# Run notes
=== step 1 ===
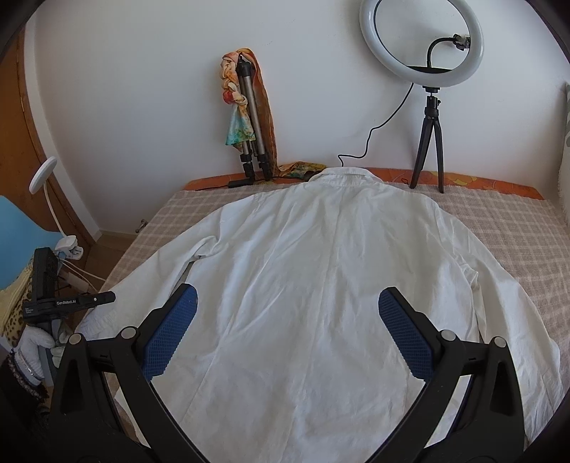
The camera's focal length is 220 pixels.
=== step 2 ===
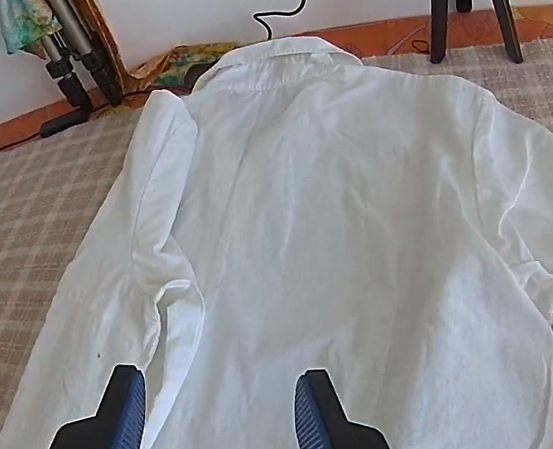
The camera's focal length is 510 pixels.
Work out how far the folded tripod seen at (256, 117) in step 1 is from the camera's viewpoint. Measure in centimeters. 45.0 cm
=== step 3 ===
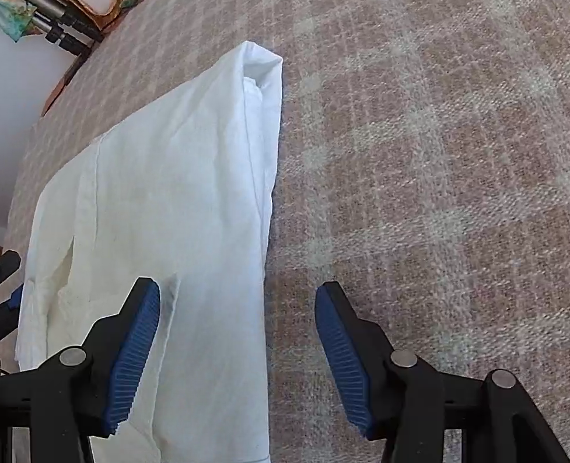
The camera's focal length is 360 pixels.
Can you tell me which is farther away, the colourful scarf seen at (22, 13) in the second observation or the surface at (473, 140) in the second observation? the colourful scarf seen at (22, 13) in the second observation
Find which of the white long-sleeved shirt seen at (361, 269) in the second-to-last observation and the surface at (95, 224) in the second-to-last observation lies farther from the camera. the surface at (95, 224) in the second-to-last observation
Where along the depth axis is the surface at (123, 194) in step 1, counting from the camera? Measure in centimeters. 85.0 cm
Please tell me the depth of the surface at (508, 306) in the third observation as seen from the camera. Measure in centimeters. 9.1 cm
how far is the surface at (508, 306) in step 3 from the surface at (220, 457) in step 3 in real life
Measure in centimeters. 10.5 cm
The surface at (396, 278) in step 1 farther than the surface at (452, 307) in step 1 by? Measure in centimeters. 6.7 cm
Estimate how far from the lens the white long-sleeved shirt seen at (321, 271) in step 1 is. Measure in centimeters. 30.1 cm
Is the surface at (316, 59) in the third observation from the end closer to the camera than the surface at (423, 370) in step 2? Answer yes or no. no
